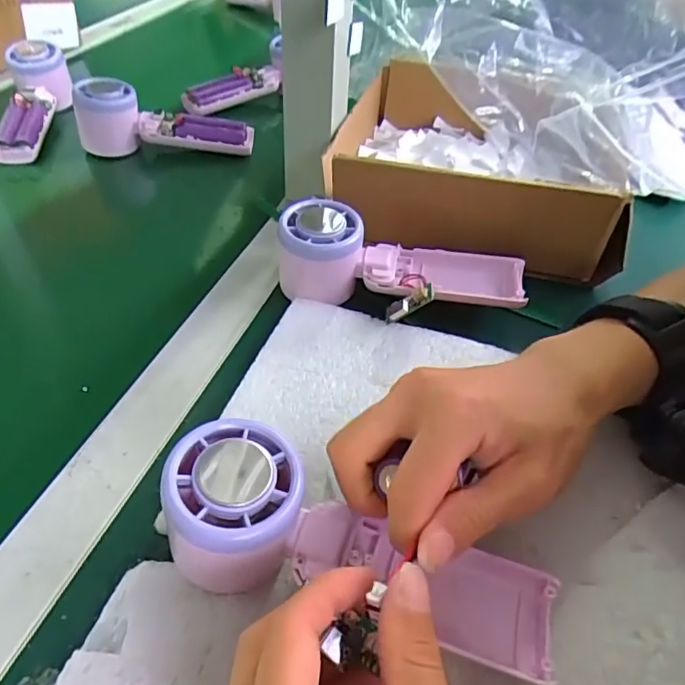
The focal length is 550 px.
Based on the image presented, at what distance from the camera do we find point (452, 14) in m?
0.458

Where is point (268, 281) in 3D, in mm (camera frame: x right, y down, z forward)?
(-54, -45, 397)

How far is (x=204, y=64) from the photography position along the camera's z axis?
3.435 ft

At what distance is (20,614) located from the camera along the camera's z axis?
23.4 cm

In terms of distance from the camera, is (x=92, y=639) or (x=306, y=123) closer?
(x=92, y=639)

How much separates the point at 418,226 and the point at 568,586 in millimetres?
259

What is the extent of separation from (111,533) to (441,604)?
15.9cm

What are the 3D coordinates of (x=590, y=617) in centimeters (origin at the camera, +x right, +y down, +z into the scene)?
(10.6, 11.8, 23.7)

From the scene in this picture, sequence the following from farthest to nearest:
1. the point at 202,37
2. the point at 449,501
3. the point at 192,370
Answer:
the point at 202,37 > the point at 192,370 > the point at 449,501

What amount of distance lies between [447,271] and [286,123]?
178 mm

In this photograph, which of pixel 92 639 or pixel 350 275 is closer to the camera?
pixel 92 639

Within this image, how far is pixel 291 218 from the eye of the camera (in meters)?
0.367

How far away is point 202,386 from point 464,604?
0.189 m

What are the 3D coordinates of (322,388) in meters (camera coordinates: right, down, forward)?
(-0.012, 0.027, 0.319)

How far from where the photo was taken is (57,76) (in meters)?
0.563

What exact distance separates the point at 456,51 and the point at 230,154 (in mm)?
228

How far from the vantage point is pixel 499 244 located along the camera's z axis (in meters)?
0.407

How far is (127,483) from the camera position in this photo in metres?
0.280

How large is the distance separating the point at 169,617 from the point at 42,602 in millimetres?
63

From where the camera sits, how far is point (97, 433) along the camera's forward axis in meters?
0.300

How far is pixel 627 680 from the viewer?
0.718 feet

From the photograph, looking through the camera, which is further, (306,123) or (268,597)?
(306,123)

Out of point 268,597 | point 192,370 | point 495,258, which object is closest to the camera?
point 268,597
